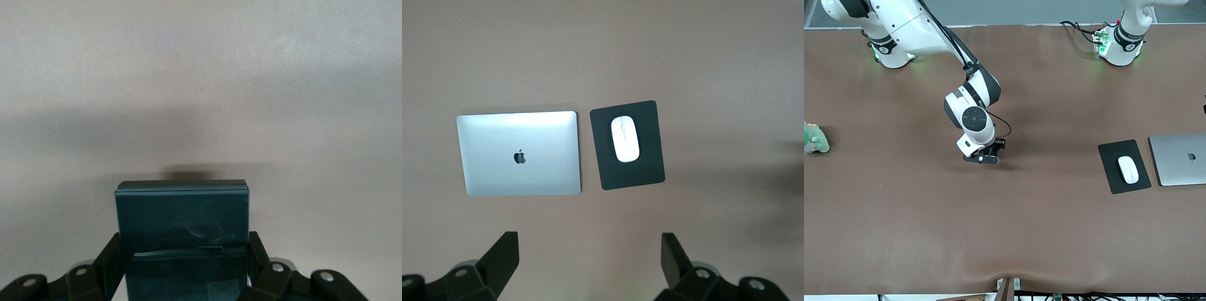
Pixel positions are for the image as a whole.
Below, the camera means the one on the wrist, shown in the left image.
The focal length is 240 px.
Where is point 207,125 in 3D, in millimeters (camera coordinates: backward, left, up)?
(-166, -3, 18)

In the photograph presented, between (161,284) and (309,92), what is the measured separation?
0.491ft

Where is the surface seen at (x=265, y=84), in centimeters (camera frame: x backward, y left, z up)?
(-15.8, -4.1, 4.4)

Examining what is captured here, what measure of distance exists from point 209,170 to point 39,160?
12.2 cm

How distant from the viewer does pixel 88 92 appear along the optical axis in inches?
6.33

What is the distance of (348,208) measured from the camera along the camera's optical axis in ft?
0.594

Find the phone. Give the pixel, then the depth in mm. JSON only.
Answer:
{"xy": [182, 219], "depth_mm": 130}

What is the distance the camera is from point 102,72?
157 millimetres

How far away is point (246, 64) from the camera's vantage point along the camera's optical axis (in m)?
0.155

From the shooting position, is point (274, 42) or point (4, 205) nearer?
point (274, 42)

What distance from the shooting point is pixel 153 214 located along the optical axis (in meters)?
0.129

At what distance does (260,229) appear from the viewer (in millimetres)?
186

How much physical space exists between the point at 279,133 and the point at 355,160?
0.195 feet

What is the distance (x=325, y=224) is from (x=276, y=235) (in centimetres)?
3.8

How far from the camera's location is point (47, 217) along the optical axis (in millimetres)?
185

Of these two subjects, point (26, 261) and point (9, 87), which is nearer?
point (9, 87)

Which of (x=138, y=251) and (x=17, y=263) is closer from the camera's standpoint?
(x=138, y=251)

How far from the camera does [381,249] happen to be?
190 millimetres
